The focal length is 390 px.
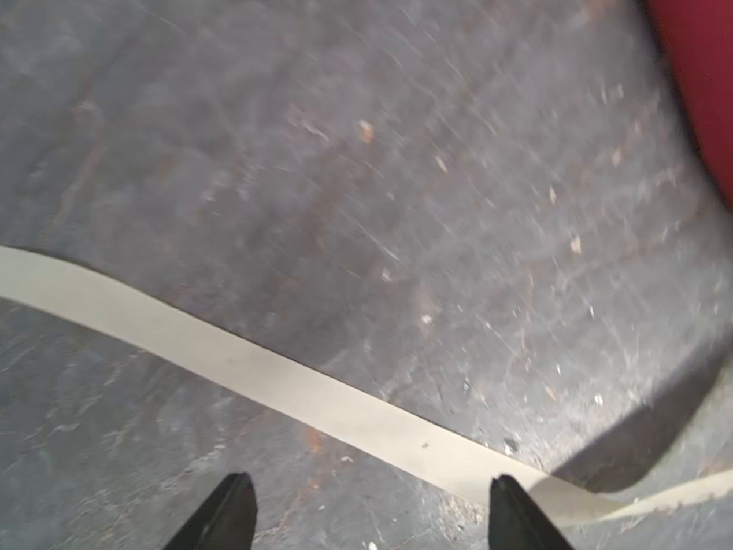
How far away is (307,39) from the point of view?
19.4cm

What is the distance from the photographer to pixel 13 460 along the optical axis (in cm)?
20.7

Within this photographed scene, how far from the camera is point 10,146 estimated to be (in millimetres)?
209

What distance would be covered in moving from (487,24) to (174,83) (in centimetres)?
15.8

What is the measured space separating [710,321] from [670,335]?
1.8cm

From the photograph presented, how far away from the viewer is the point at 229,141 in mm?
197

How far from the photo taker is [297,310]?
0.632 ft

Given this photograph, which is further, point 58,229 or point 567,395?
point 58,229

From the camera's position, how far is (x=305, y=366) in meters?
0.192

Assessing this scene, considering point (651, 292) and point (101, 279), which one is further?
point (101, 279)

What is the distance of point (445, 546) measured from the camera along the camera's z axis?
18.4 centimetres

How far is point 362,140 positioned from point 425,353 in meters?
0.101

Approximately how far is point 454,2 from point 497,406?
182 mm

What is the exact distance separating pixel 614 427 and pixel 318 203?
0.557 feet

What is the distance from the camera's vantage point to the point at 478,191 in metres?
0.185

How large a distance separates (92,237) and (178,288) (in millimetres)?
54

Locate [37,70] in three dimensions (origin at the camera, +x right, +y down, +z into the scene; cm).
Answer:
(-17.5, -10.1, 20.8)

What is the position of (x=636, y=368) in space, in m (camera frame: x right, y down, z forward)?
(0.124, 0.040, 0.177)

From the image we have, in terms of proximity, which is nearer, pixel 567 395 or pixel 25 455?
pixel 567 395

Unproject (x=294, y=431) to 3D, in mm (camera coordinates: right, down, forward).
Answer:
(-36, 73, 192)

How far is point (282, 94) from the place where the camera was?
0.639ft
